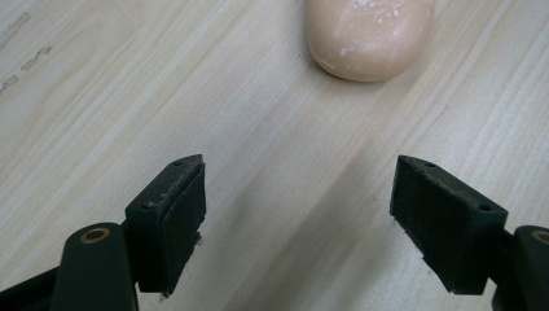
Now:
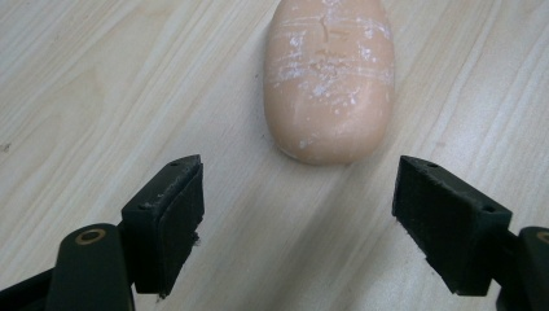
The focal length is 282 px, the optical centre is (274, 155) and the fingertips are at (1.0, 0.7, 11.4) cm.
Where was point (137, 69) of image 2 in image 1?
out of view
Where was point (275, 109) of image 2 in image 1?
[318, 20]
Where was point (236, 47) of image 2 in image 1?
out of view
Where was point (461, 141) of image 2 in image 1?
[490, 76]
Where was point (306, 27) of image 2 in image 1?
out of view
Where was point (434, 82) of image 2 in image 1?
[468, 19]
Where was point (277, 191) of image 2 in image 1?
[309, 106]
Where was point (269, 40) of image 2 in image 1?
out of view
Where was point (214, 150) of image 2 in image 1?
[250, 65]
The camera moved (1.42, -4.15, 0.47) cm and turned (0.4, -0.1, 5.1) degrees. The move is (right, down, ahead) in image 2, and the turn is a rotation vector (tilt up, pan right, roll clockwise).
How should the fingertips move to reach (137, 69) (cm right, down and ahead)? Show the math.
Match in image 1: out of view, so can't triangulate
Depth by eye: about 15.3 cm
Right of the camera = (x - centre x) * depth / focal length = (137 - 274) * 15.3 / 282 = -7.4 cm
Down from the camera = (y - centre y) * depth / focal length = (69 - 155) * 15.3 / 282 = -4.7 cm
From the fingertips = (right, down, depth) - fingertips = (-7.4, -4.7, 15.3) - (1.0, 0.7, 11.4) = (-8.4, -5.4, 3.9) cm
Would closing now pinch that exact spot? no
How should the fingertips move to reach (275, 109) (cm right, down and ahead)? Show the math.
Match in image 1: (318, 20)
Lens distortion: small
With the camera's turn undone = (318, 20) rotated by (-0.4, 0.1, -5.1) degrees = (306, 19)
Parallax in y = 19 - 109 = -90 px
Pixels from centre = 19 - 155 = -136 px
Depth = (focal length * move down - pixels from centre * move ahead) / parallax = (282 * (-4.15) - (-136) * 0.47) / (-90) = (-1170.3 - (-63.92)) / (-90) = -1106.38 / (-90) = 12.3 cm
Right of the camera = (x - centre x) * depth / focal length = (275 - 274) * 12.3 / 282 = 0.0 cm
Down from the camera = (y - centre y) * depth / focal length = (109 - 155) * 12.3 / 282 = -2.0 cm
From the fingertips = (right, down, depth) - fingertips = (0.0, -2.0, 12.3) - (1.0, 0.7, 11.4) = (-1.0, -2.7, 0.9) cm
Would closing now pinch that exact spot? no
